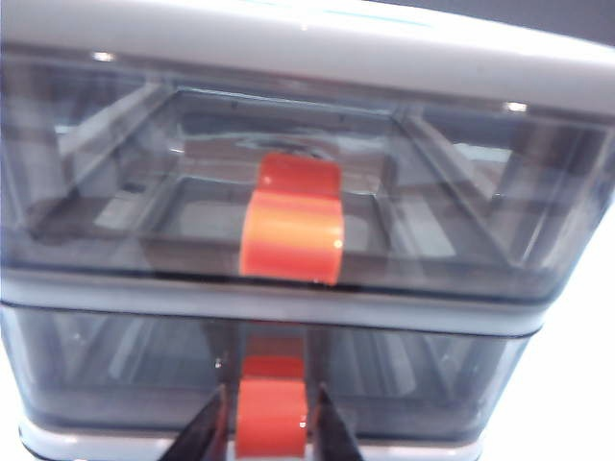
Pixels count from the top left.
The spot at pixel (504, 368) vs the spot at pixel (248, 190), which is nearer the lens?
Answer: the spot at pixel (248, 190)
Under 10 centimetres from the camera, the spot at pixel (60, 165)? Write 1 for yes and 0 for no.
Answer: 1
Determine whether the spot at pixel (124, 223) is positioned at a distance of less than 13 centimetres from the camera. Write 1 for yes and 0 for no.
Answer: 1
